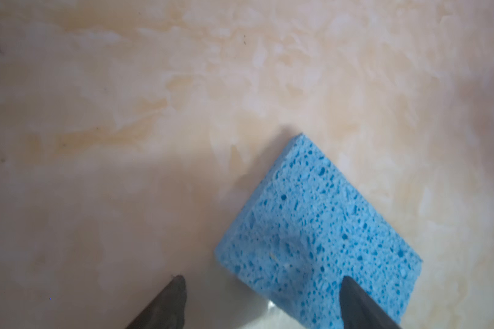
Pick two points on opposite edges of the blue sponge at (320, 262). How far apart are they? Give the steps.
Actual span ≈ 7.4 cm
Edge pixels: (285, 311), (366, 201)
Span in pixels = √((366 - 285)² + (311 - 201)²) = 137 px
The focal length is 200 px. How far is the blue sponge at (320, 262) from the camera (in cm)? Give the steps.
Distance from the camera = focal length · actual span / span in pixels = 200 · 7.4 / 137 = 10.8 cm
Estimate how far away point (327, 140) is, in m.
0.134
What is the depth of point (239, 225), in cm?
9.7
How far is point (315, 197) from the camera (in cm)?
11.3
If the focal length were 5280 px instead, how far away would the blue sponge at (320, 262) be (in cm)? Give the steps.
Distance from the camera = focal length · actual span / span in pixels = 5280 · 7.4 / 137 = 285.2 cm
